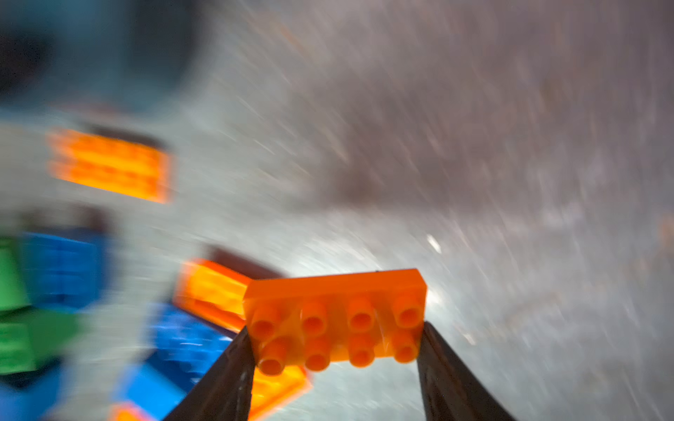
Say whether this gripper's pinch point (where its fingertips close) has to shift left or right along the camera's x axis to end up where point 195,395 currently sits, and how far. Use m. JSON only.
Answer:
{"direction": "left", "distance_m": 0.036}

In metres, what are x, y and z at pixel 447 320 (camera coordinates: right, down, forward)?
(0.075, 0.071, 0.154)

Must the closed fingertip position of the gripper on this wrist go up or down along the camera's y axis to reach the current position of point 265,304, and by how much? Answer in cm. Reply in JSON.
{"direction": "up", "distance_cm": 1.9}

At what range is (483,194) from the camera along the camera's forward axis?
5.54 inches

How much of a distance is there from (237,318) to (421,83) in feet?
0.59

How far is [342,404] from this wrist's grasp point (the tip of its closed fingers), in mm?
115

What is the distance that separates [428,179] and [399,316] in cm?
8.8

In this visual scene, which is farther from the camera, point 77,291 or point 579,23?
point 77,291

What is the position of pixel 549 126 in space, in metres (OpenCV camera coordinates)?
(0.121, -0.041, 0.132)

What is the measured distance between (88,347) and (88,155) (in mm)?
146

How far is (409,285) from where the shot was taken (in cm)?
7.9

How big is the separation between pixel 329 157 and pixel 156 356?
168 millimetres

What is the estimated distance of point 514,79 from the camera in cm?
13.0

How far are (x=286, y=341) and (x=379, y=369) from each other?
11.4 centimetres

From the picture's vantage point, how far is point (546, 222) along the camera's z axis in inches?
5.48

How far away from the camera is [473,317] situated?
0.15 metres

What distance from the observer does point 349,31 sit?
0.14 m

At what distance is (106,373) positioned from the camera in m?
0.19

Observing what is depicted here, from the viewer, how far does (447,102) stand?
0.14 metres

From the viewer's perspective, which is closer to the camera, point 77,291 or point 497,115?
point 497,115

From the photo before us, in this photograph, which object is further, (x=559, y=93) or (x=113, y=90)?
(x=113, y=90)

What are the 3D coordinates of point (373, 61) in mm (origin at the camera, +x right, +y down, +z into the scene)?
(23, -77, 137)

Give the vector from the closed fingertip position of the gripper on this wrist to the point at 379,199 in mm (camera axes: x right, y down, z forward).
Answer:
(30, -53, 53)

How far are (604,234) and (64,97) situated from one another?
1.140 ft

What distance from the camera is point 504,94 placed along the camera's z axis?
0.432 ft
